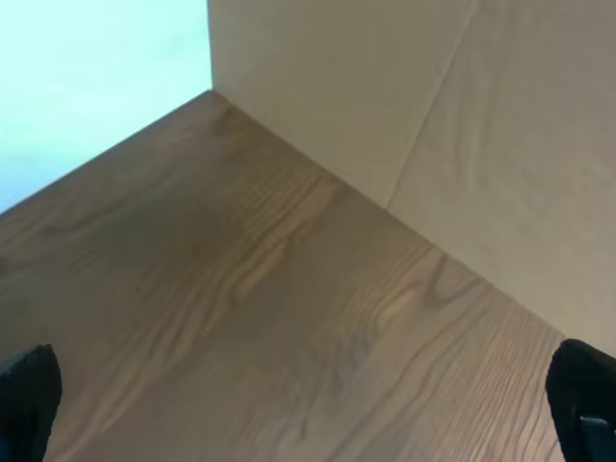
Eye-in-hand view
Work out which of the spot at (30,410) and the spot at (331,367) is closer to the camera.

The spot at (30,410) and the spot at (331,367) differ in depth, and the closer of them is the spot at (30,410).

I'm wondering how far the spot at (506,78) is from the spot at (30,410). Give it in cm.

Taking depth into account, the spot at (30,410) and the spot at (506,78) are 48.6 cm apart.

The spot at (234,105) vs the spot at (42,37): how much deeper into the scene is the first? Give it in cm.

The depth of the spot at (234,105) exceeds that of the spot at (42,37) by 28.3 cm.

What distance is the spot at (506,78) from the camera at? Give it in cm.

Along the camera's viewing axis, the spot at (506,78) is 44.0 cm out.

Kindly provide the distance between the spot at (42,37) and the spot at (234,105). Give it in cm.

Taking depth into account, the spot at (42,37) and the spot at (234,105) are 34.0 cm apart.

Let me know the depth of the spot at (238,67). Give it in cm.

Looking through the camera, the spot at (238,67) is about 72.0 cm away.

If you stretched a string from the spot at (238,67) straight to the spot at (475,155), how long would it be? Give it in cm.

Going straight from the spot at (238,67) to the spot at (475,155) covers 43.0 cm.

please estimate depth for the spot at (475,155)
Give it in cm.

In this image, the depth of the spot at (475,155) is roughly 52.2 cm.

